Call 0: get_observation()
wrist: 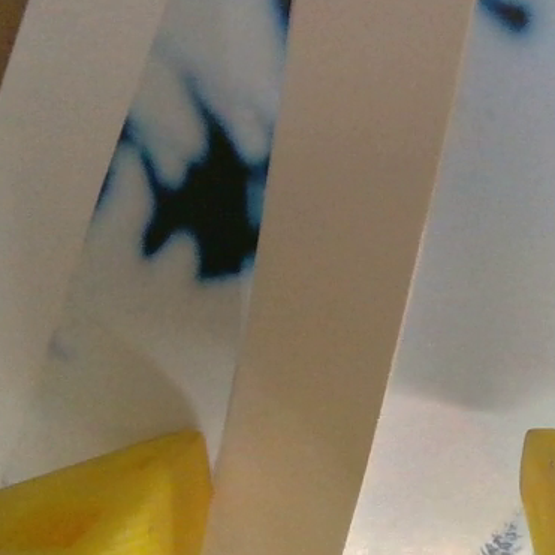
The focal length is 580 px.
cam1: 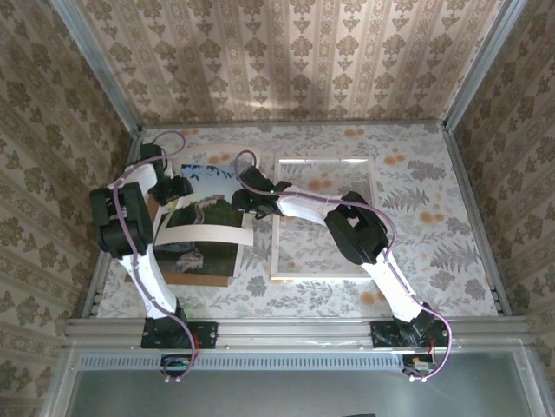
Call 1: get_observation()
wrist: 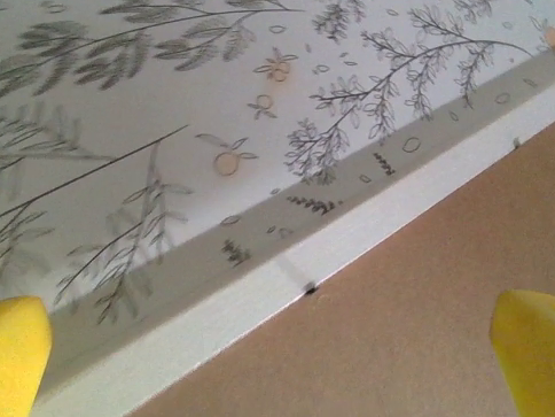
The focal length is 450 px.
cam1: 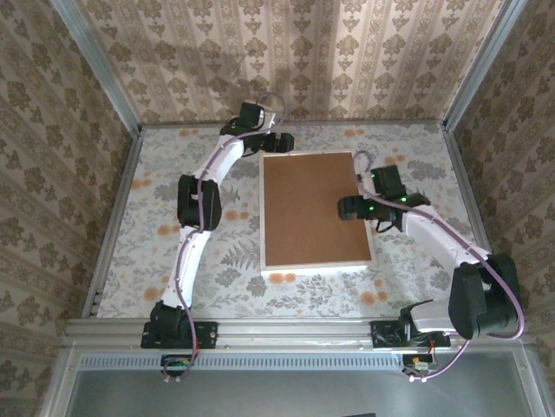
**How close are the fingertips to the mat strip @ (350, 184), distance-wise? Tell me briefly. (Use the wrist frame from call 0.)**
The mat strip @ (350, 184) is 44 millimeters away.

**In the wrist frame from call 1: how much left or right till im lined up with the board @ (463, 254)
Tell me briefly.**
82 millimeters right, roughly.

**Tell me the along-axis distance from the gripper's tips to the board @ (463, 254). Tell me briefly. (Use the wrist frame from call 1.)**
It's 78 millimeters.

